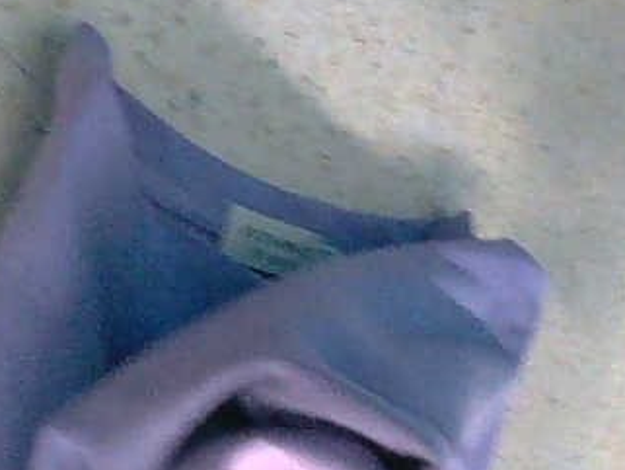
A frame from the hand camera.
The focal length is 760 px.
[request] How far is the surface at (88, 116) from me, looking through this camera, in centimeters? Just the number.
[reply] 17.3
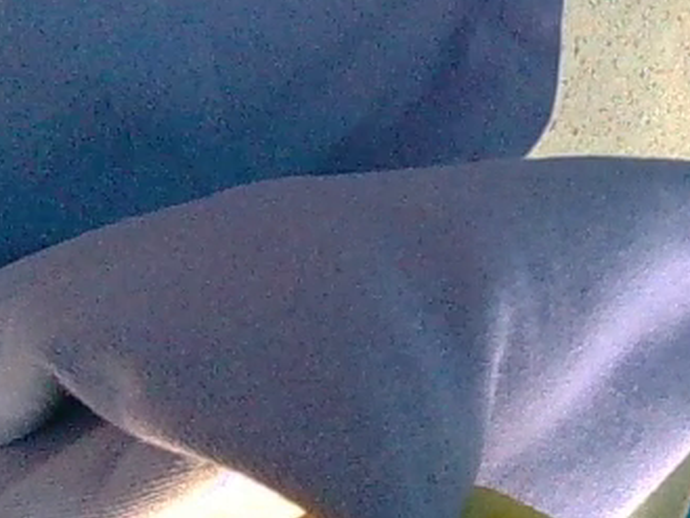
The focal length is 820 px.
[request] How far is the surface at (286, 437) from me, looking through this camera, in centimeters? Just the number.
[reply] 8.2
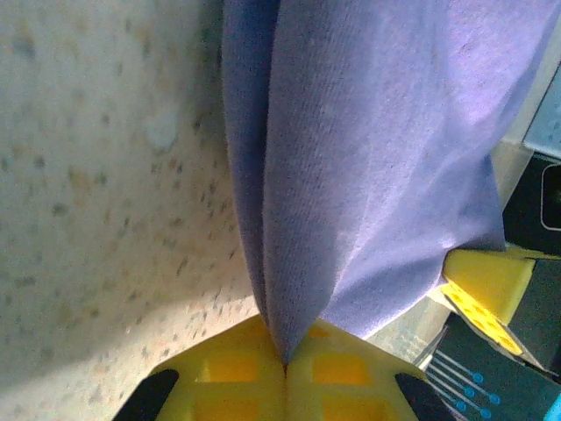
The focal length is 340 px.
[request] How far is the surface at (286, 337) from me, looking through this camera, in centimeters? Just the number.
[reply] 7.4
